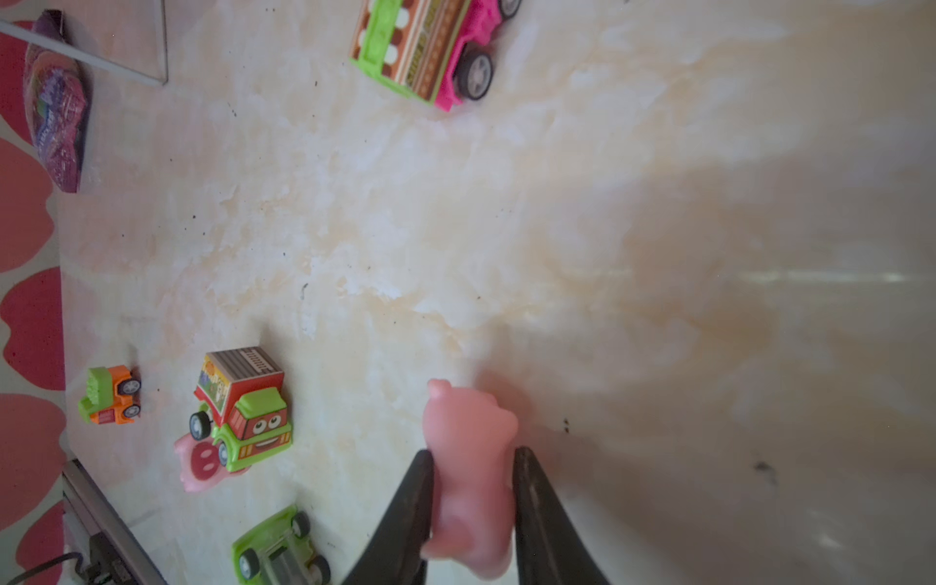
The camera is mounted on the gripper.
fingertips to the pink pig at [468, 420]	0.6in.
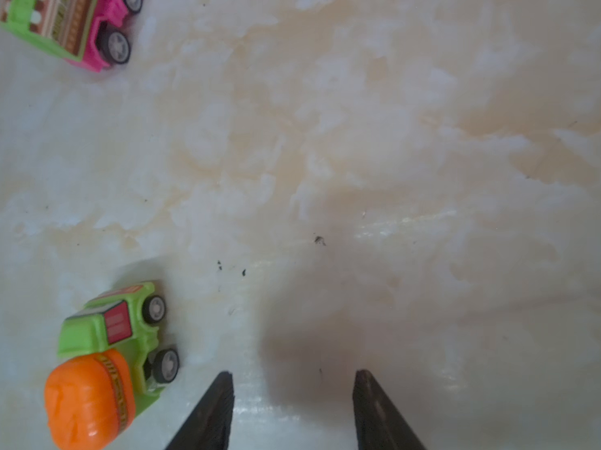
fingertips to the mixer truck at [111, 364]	2.6in.
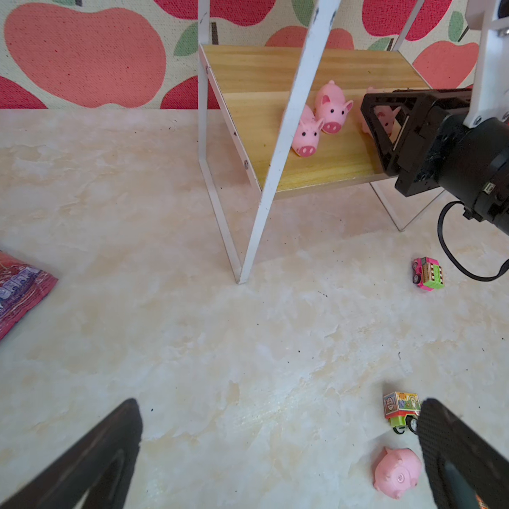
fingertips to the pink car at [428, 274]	14.7in.
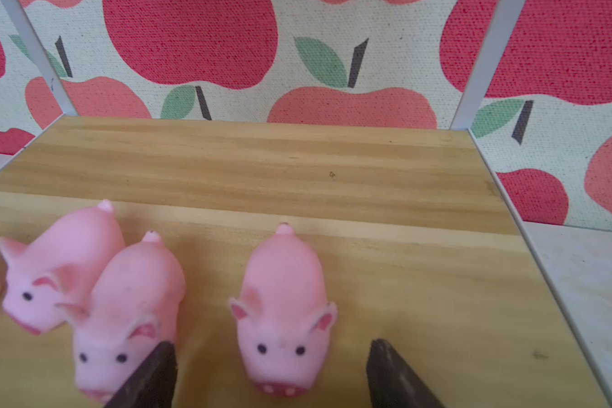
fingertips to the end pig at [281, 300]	0.7in.
